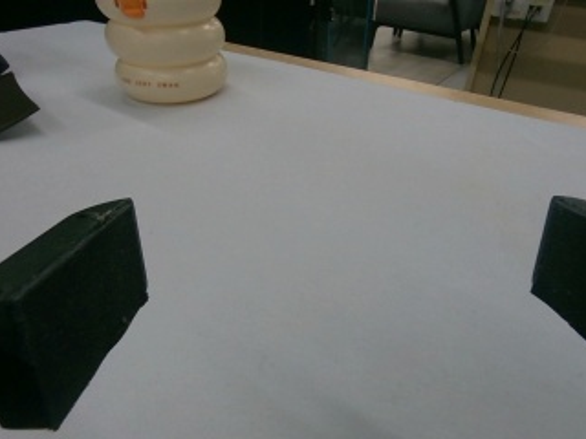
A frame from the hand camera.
### Estimate the camera's range to the cup at (165, 55).
A: 34 cm B: 15 cm
A: 34 cm

### Which has more distance from the camera: the spot at pixel (68, 97) or the spot at pixel (520, 262)?
A: the spot at pixel (520, 262) B: the spot at pixel (68, 97)
B: the spot at pixel (68, 97)

### What's the depth to the spot at pixel (217, 385)?
A: 8 cm B: 27 cm C: 4 cm D: 15 cm
D: 15 cm

### From where this photo was taken, how far away is the spot at pixel (174, 388)?
A: 15 cm B: 27 cm
A: 15 cm

### Pick the farther one: the spot at pixel (235, 342) or the spot at pixel (517, 53).
A: the spot at pixel (235, 342) B: the spot at pixel (517, 53)
B: the spot at pixel (517, 53)

### Could you estimate how far the spot at pixel (367, 121) is from the camera?
A: 34 cm B: 73 cm C: 16 cm D: 7 cm
A: 34 cm

### distance from the spot at pixel (517, 53) to the cup at (165, 55)?
A: 135 cm B: 281 cm C: 584 cm D: 1215 cm
A: 135 cm

